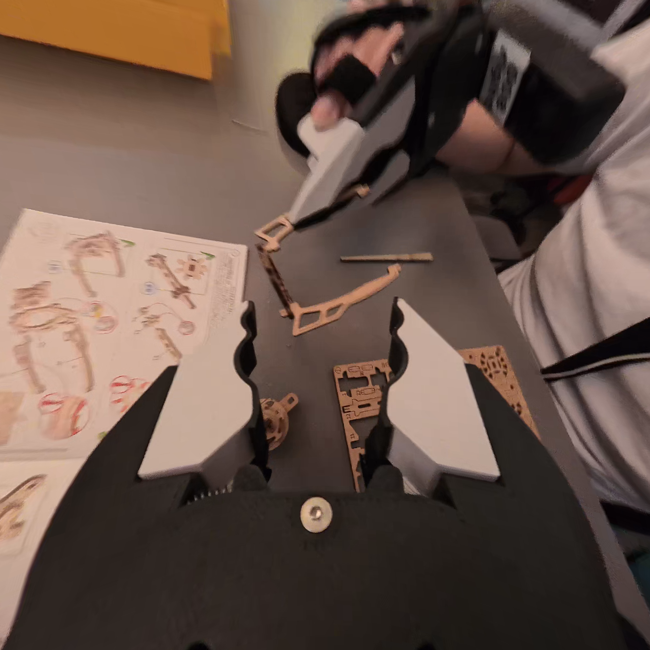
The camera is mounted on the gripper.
Question: Tell me the distance between the camera and the dark grey table @ 141,169.
Options: 8.6 inches | 17.2 inches
Answer: 8.6 inches

Question: Depth of the instruction sheet @ 105,316 from the viewer?
Options: 6.8 inches | 25.8 inches | 13.2 inches | 3.5 inches
Answer: 6.8 inches

Question: Of pixel 72,208 and pixel 213,558, which lies nearer to the camera?
Options: pixel 72,208 | pixel 213,558
Answer: pixel 213,558

Question: Roughly how much farther back than pixel 543,576 is pixel 586,21?
Options: 8.7 inches | 15.6 inches | 4.8 inches | 28.1 inches
Answer: 15.6 inches

